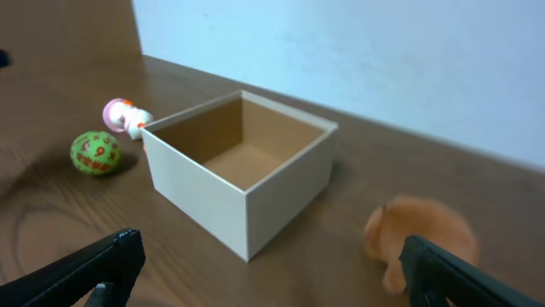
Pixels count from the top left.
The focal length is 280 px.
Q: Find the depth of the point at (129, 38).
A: about 95.3 cm
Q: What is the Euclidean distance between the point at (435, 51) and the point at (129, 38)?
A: about 93.7 cm
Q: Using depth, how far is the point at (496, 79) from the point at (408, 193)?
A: about 25.9 cm
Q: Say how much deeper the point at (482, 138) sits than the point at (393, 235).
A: about 24.2 cm
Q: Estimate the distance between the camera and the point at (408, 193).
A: about 41.8 cm
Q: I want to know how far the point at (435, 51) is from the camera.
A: about 49.8 cm
